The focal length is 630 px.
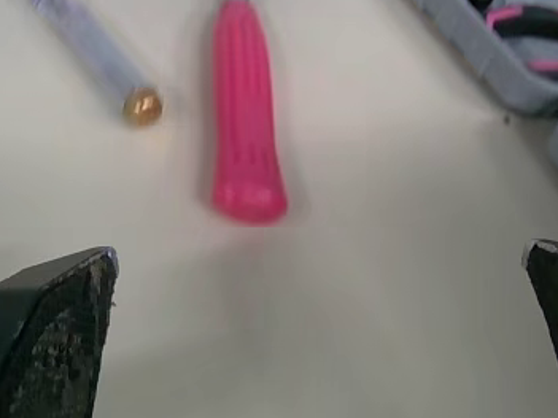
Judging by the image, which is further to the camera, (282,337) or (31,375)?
(282,337)

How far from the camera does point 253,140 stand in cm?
18.9

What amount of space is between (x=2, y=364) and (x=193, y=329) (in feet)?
0.311

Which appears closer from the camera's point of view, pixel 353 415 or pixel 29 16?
pixel 353 415

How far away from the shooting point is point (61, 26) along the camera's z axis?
0.666ft

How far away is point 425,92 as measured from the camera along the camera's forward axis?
24.8 centimetres

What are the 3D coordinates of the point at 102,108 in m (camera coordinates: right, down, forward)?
(-0.054, -0.030, 0.188)

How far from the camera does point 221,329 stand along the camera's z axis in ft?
0.519

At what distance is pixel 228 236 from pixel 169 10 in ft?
0.324

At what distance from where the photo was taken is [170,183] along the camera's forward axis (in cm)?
18.0

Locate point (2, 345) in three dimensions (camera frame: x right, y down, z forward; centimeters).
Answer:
(-2.9, 1.4, 6.4)

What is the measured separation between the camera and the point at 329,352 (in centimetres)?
16.5

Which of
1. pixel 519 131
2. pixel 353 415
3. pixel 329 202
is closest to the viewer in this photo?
pixel 353 415

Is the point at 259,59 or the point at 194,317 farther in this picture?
the point at 259,59

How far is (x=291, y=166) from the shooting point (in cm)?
20.0

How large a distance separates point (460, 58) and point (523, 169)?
0.202 feet

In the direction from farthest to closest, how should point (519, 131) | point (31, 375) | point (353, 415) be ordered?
point (519, 131)
point (353, 415)
point (31, 375)

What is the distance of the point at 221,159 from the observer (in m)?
0.186

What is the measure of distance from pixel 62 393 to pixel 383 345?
0.367 feet

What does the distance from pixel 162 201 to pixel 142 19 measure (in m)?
0.079

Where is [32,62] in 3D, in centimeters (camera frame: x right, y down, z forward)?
(-7.6, -4.5, 19.0)

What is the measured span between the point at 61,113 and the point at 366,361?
11.2 cm

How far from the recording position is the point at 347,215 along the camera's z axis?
19.6 centimetres
